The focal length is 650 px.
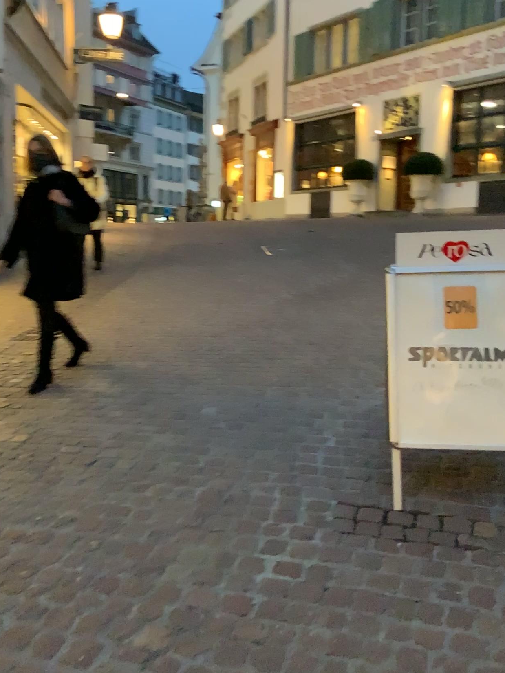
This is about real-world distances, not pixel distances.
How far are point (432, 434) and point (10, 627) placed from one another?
165cm

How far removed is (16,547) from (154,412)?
138cm

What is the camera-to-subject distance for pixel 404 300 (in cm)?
267

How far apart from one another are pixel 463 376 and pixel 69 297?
2814mm

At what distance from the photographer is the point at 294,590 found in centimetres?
212

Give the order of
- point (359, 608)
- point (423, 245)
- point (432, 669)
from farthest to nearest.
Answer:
point (423, 245), point (359, 608), point (432, 669)

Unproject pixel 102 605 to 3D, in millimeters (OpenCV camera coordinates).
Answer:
(-477, 856, 2089)

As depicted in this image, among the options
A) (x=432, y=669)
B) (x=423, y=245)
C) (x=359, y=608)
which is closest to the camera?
(x=432, y=669)

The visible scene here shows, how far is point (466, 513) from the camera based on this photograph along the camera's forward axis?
254 centimetres

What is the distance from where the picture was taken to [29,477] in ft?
9.96

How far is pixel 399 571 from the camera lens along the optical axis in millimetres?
2190

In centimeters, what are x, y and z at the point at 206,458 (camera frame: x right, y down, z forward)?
(-22, 59, 312)

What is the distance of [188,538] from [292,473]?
25.3 inches

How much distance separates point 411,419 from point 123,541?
1.22 metres

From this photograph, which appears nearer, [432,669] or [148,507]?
[432,669]

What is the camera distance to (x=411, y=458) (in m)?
2.90

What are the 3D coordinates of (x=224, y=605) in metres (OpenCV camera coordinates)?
(-0.09, 0.84, 2.06)

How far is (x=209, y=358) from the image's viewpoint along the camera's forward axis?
4.80 meters

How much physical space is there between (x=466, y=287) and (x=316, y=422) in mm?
1211

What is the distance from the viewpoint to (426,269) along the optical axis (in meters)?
2.67

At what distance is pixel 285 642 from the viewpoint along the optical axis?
1.89m
